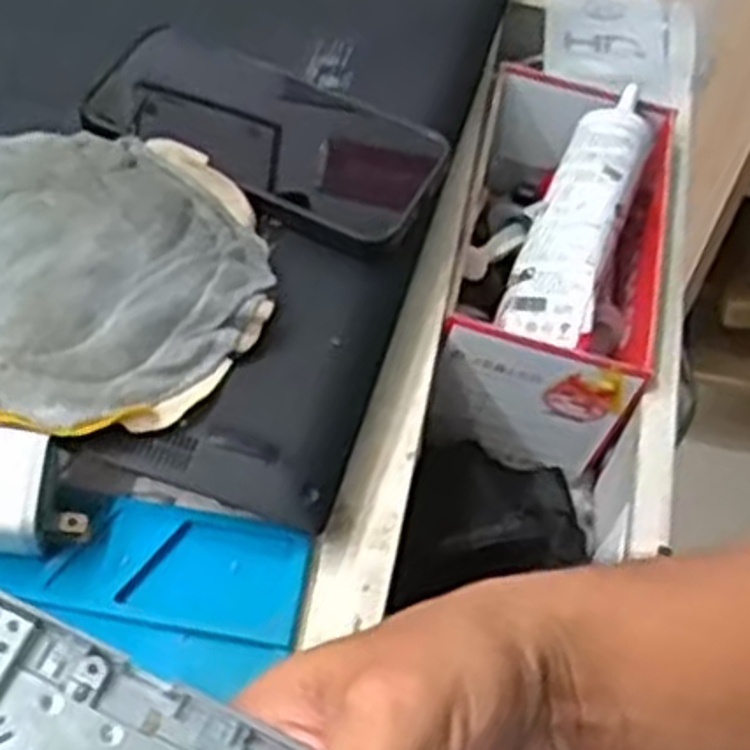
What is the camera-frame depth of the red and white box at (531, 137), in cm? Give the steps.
Edges: (604, 98), (523, 465)
Real size across the view: about 18.3 cm
Size in pixels = sqrt((604 - 523)^2 + (465 - 98)^2) = 376 px
Focal length: about 1180 px
Depth = focal length * real size / size in pixels = 1180 * 18.3 / 376 = 57.4 cm
